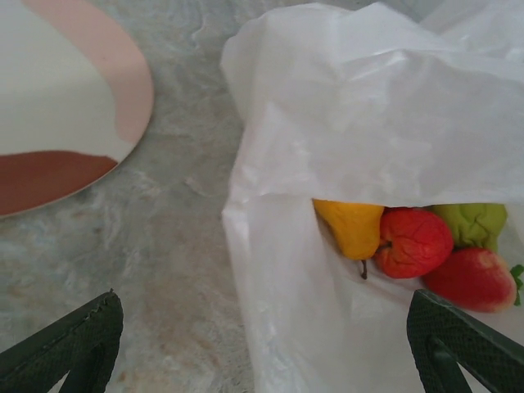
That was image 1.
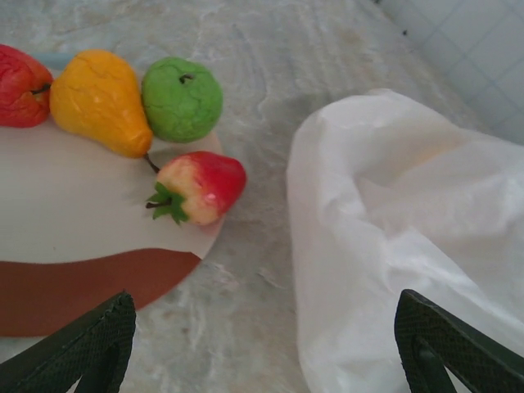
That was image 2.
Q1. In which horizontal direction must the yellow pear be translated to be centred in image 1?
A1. left

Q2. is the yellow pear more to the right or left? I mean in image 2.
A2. left

